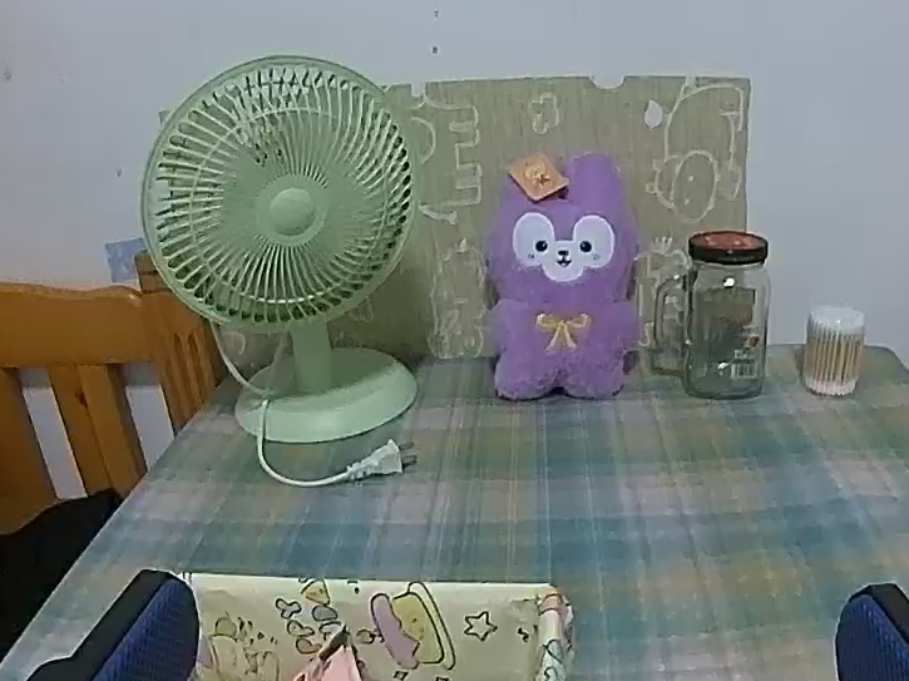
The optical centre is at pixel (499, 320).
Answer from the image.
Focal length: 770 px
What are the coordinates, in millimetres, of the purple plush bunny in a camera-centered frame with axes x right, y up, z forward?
(44, 33, 674)
